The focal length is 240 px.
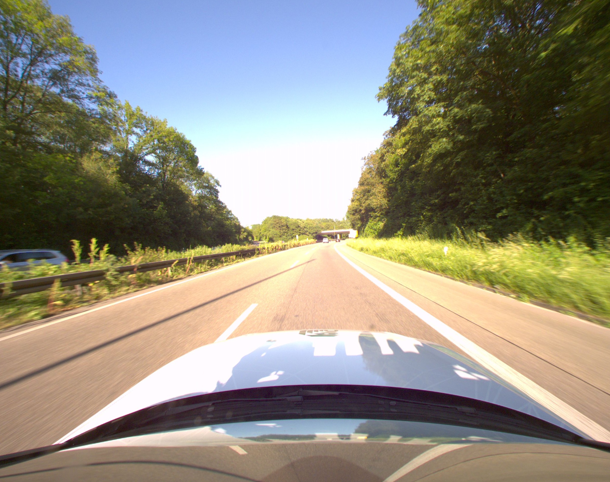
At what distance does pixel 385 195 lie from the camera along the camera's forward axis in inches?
1515

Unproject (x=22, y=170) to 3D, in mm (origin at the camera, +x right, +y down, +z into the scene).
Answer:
(-22321, -5510, 20044)

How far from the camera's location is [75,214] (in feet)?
74.0

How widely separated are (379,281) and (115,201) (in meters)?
28.5

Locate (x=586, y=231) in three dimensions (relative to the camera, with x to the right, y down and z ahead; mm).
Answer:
(9448, -318, 7629)

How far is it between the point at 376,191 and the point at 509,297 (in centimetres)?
3365

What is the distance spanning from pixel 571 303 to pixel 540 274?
1071 mm

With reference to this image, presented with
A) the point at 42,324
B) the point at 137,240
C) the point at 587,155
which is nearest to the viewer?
the point at 42,324

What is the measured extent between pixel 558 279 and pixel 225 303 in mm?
7609

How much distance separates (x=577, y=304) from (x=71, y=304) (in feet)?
36.5

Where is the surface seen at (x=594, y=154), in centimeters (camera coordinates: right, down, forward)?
(1023, -302, 799)

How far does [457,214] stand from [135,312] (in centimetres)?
1733

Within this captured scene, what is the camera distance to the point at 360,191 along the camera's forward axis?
1917 inches

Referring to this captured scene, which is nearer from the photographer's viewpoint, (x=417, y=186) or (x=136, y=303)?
(x=136, y=303)

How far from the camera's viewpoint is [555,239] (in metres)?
8.25

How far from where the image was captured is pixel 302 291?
7227mm

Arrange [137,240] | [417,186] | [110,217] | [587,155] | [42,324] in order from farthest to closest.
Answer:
[137,240] > [110,217] > [417,186] > [587,155] > [42,324]

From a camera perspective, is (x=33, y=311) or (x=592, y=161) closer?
(x=33, y=311)

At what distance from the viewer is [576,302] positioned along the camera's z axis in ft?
14.9

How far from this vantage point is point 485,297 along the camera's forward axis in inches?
232

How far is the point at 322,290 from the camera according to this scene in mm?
7295

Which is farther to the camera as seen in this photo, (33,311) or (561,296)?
(33,311)

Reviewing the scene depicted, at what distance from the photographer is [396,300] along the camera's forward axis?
5.86 metres
